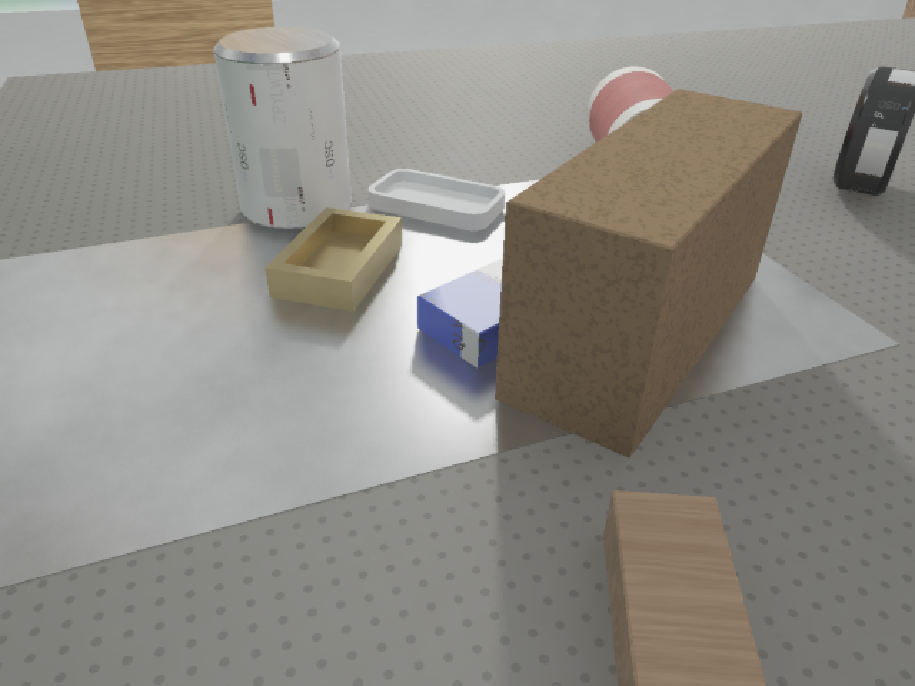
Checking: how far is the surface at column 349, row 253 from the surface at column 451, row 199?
Roughly 10.5cm

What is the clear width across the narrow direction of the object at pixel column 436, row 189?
Roughly 4.1cm

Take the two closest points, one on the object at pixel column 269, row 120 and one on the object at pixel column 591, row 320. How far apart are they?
Roughly 18.1cm

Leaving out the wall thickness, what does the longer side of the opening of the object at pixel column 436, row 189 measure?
Roughly 8.1cm

